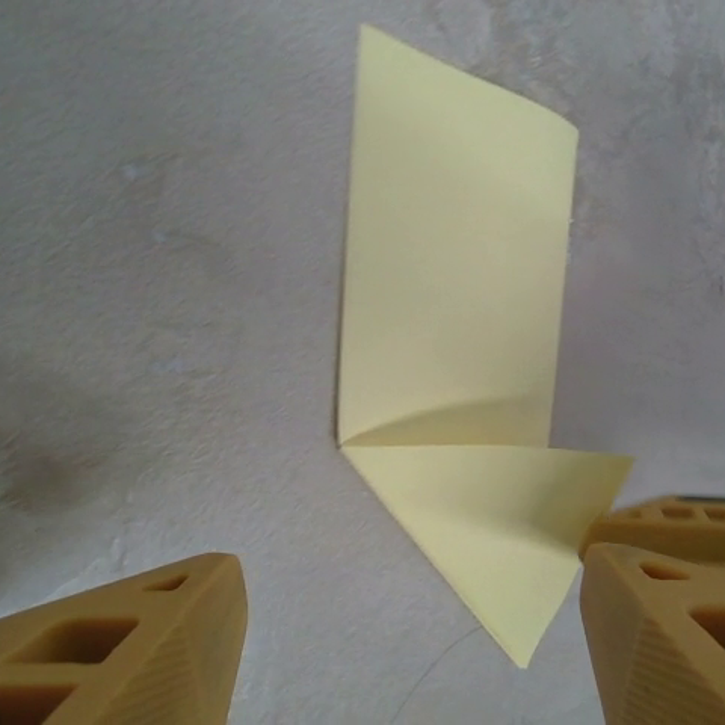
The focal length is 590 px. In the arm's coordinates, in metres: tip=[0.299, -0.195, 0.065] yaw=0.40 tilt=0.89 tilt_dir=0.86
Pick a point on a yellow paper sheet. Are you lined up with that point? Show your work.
Yellow paper sheet: pixel (461, 185)
Where the gripper would land if lowered vertically: (238, 501)
Gap right in the image ≈ 0.070 m
Gap up in the image ≈ 0.077 m
Image right, in the arm's axes = (cos(yaw), sin(yaw)) = (cos(0.40), sin(0.40)) = (0.921, 0.389)
Image up, in the arm's axes = (-sin(yaw), cos(yaw)) = (-0.389, 0.921)
Move = gap right × image right + gap up × image up = 0.070 × (0.921, 0.389) + 0.077 × (-0.389, 0.921) = (0.035, 0.098) m
New position = tip + move = (0.299, -0.195) + (0.035, 0.098) = (0.334, -0.097) m
Distance to move = √(0.035² + 0.098²) = 0.104 m
Lined up (within 0.02 m)? 0.104 ≥ 0.02, so no
